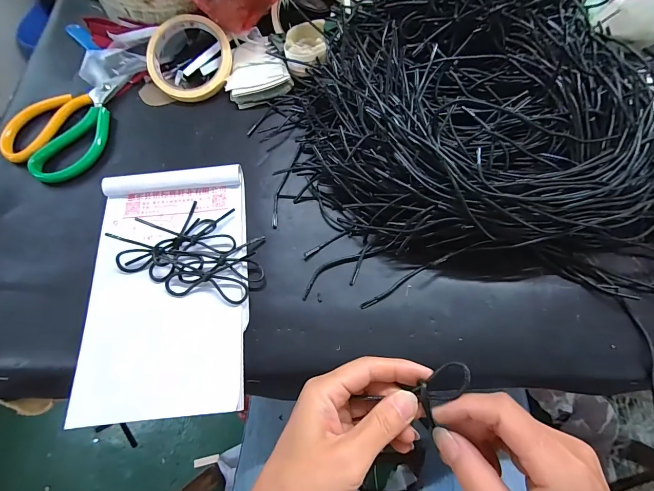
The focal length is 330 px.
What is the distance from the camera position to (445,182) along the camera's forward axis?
274mm

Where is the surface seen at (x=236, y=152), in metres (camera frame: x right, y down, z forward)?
(-0.097, -0.100, 0.353)

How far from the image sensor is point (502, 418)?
17.4 cm

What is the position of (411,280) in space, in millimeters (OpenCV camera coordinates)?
(76, 32, 296)

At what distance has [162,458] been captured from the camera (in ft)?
2.800

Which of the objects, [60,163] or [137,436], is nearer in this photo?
[60,163]

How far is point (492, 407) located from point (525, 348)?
128 mm

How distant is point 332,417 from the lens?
19.7 centimetres

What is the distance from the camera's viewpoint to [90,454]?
0.868 metres

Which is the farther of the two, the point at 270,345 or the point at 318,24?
the point at 318,24

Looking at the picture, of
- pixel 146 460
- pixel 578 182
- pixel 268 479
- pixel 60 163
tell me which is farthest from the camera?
pixel 146 460

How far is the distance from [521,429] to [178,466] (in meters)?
0.964

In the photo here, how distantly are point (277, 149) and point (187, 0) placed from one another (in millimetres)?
200

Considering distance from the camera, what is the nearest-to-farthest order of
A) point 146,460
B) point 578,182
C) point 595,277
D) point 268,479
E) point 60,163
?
point 268,479 → point 578,182 → point 595,277 → point 60,163 → point 146,460

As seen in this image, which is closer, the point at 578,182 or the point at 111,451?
the point at 578,182

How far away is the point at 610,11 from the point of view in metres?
0.335

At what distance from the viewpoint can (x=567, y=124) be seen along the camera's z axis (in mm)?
284

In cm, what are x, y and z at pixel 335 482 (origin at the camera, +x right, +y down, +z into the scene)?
(0.5, 12.3, 17.0)

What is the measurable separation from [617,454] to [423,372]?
100.2cm

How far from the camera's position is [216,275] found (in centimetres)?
28.5

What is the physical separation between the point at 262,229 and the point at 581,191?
0.269 metres

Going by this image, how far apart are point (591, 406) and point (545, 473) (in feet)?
2.950

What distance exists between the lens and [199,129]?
0.362 m
